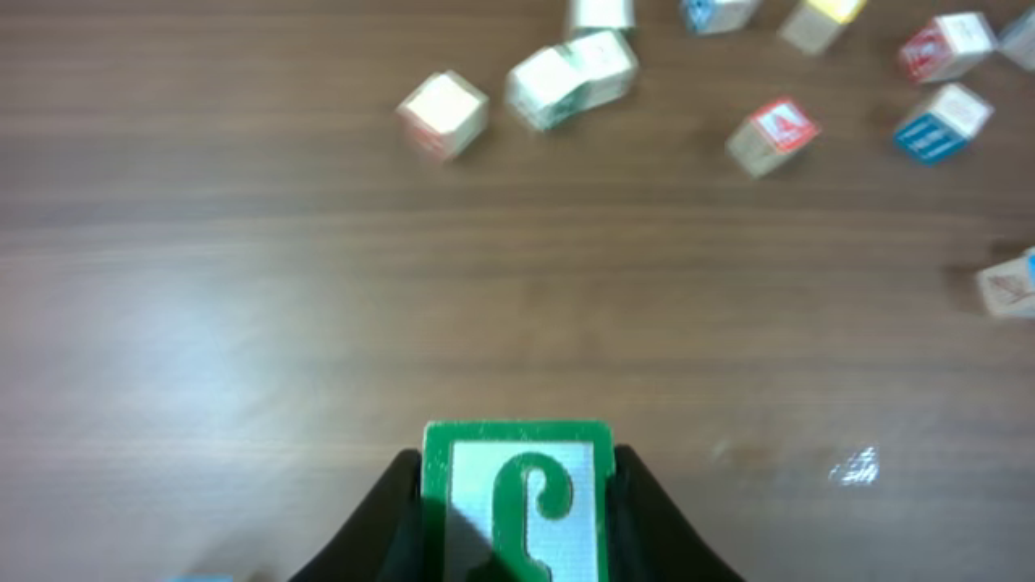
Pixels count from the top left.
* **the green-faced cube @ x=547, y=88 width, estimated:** 4.6 cm.
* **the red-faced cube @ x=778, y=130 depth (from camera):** 30.3 cm.
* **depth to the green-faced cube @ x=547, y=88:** 29.8 cm.
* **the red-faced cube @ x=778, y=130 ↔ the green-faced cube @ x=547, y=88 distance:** 13.6 cm.
